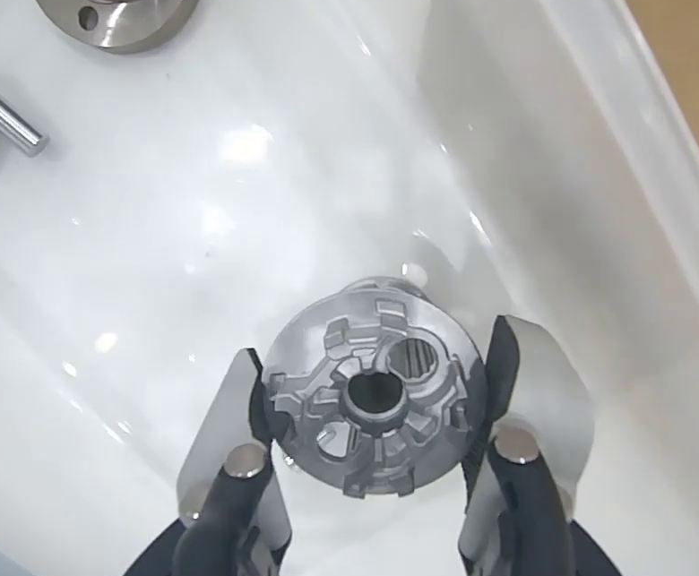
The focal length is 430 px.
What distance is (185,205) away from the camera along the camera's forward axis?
6.40 inches

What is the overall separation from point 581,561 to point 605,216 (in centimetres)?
11.6

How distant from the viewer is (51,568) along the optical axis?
0.21 metres

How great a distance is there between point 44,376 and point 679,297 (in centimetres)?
25.6

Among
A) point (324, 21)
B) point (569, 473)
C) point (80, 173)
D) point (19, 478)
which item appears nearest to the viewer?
point (569, 473)

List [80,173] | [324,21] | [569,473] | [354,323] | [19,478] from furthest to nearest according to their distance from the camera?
1. [19,478]
2. [80,173]
3. [324,21]
4. [354,323]
5. [569,473]

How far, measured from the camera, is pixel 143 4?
13.7cm

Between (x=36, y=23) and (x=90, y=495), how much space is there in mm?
191

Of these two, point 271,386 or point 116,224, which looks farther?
point 116,224

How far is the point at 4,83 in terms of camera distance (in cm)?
16.0

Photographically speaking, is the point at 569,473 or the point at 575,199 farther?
the point at 575,199

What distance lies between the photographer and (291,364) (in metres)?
0.11

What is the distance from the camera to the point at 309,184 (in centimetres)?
15.6

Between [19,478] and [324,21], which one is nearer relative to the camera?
[324,21]

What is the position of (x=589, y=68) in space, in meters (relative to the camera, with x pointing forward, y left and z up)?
(0.133, -0.076, 0.071)

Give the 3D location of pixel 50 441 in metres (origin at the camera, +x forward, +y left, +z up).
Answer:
(0.194, 0.133, -0.069)

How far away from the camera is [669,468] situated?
16.0 cm

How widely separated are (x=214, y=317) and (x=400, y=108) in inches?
4.04

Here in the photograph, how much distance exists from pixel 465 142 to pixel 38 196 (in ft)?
0.51

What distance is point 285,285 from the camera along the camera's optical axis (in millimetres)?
165

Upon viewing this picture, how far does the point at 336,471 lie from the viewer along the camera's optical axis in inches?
4.16

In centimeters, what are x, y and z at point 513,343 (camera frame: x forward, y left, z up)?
(10.0, -3.9, -1.4)

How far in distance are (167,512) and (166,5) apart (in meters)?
0.20
